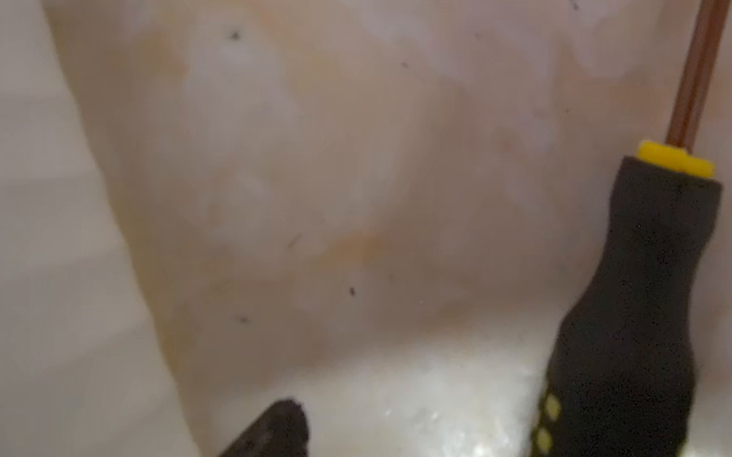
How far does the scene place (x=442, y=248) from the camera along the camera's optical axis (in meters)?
0.11

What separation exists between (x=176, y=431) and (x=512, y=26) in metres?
0.11

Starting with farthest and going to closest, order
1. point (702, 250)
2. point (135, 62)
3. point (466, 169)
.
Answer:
point (135, 62), point (466, 169), point (702, 250)

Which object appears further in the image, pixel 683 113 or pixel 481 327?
pixel 481 327

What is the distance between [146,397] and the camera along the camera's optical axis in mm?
135

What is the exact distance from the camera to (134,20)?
0.13 meters

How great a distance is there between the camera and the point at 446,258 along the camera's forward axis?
0.362 feet

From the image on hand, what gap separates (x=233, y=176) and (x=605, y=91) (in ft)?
0.26

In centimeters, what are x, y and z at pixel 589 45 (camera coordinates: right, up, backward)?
(4.0, 3.1, -8.9)

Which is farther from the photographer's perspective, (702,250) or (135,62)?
(135,62)

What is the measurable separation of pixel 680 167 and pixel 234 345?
3.96 inches

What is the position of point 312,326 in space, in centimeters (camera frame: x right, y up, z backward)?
(-1.0, -1.9, -12.7)

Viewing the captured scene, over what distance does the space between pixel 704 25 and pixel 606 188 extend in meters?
0.03

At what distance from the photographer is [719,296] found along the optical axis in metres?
0.09

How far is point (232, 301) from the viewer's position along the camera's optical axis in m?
0.13

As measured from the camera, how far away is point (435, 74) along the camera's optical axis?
0.10 metres

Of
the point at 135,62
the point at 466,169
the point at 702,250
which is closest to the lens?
the point at 702,250

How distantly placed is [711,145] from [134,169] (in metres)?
0.12

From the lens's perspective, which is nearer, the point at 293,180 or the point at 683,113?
the point at 683,113

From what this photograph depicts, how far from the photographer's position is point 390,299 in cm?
11.8

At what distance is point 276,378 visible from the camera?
0.437 ft

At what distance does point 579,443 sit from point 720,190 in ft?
0.14

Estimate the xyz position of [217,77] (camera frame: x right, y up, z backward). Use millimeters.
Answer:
(-30, 30, -122)
